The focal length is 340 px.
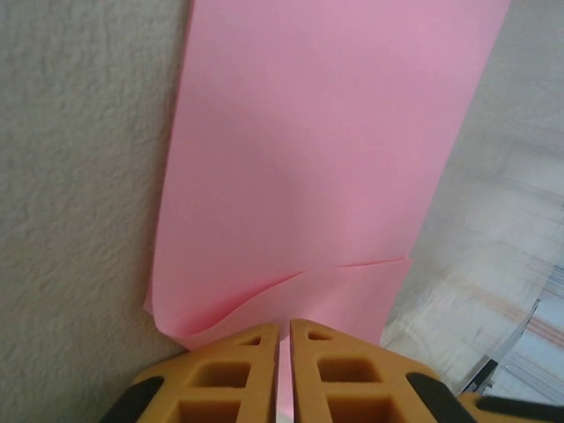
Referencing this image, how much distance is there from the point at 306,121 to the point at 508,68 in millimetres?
101

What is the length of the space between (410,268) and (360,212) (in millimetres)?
57

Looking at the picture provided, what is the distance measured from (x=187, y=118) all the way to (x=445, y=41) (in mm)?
77

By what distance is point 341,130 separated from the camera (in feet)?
0.26

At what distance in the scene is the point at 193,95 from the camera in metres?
0.05

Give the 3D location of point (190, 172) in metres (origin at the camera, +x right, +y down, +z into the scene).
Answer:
(-0.015, -0.006, 0.058)

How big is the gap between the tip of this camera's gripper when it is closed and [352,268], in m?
0.03

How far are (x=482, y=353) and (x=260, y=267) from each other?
0.43 m

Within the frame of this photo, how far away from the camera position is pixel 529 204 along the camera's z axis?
0.24m

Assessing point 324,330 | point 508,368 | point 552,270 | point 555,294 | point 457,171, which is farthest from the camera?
point 508,368

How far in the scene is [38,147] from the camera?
4.3cm

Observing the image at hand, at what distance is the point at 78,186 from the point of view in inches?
1.87

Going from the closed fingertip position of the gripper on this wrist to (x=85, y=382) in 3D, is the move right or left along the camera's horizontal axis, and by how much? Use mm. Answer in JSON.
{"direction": "left", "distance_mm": 35}

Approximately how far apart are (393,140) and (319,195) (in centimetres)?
2.9

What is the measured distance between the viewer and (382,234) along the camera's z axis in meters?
0.11

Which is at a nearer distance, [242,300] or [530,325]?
[242,300]

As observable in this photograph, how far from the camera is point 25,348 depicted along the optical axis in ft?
0.17

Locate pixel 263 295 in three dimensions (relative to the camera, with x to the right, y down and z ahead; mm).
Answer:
(-4, 21, 83)

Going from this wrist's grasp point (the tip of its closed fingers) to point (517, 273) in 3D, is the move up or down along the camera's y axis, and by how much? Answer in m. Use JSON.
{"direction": "down", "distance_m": 0.028}

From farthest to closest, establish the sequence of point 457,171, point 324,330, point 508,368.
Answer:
point 508,368
point 457,171
point 324,330

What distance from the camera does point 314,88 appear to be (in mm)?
69

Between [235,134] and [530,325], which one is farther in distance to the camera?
[530,325]

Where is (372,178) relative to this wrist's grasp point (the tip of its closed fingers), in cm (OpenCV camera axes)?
(2.5, -4.3, 0.1)

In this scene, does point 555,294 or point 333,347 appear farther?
point 555,294

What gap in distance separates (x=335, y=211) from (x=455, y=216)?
8.7cm

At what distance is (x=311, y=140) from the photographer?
0.243ft

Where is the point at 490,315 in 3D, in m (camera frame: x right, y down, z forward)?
(0.200, 0.100, 0.320)
